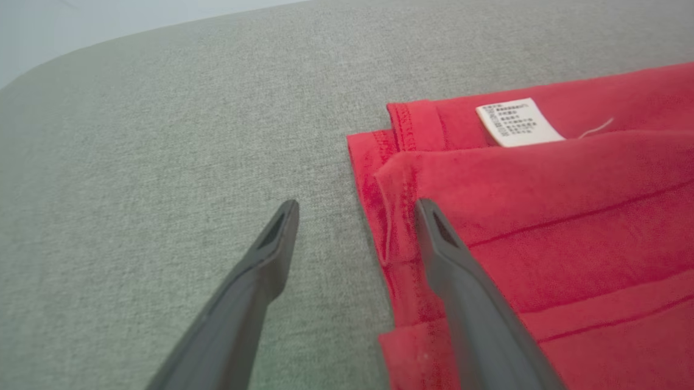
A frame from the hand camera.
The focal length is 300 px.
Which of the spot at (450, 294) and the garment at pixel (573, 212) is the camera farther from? Looks like the garment at pixel (573, 212).
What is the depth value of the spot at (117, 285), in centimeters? 12.2 centimeters from the camera.
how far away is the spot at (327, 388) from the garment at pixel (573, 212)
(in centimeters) It comes to 11.0 centimeters.
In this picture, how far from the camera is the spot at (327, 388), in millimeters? About 96 millimeters.
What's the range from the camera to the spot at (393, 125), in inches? 5.4 inches from the camera.
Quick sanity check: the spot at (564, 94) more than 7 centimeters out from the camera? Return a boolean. True
